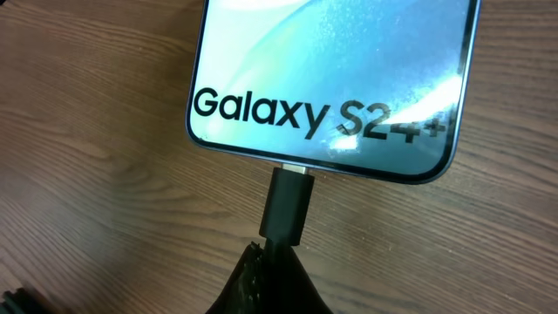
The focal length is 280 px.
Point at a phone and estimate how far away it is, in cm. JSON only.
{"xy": [328, 88], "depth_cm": 7.8}
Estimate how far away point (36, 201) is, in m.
0.387
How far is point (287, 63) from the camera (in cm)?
8.0
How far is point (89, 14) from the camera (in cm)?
41.6
